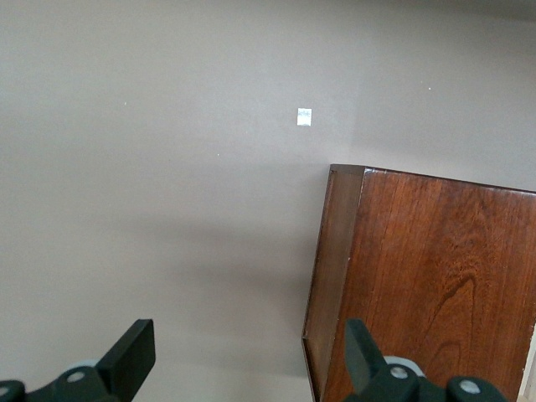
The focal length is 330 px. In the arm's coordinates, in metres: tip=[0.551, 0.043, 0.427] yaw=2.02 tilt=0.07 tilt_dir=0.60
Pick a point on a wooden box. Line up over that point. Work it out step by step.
Wooden box: pixel (425, 257)
Where the gripper would land: (262, 202)
Error right in the picture ≈ 0.201 m
Error up in the picture ≈ -0.043 m
Picture right, in the arm's axes = (cos(yaw), sin(yaw)) = (cos(2.02), sin(2.02)) = (-0.434, 0.901)
Picture up, in the arm's axes = (-sin(yaw), cos(yaw)) = (-0.901, -0.434)
Move = error right × picture right + error up × picture up = 0.201 × (-0.434, 0.901) + (-0.043) × (-0.901, -0.434) = (-0.048, 0.200) m
New position = tip + move = (0.551, 0.043) + (-0.048, 0.200) = (0.503, 0.243) m
Distance to move = √((-0.048)² + 0.200²) = 0.206 m
Lined up before the move (within 0.02 m)? 0.206 ≥ 0.02, so no
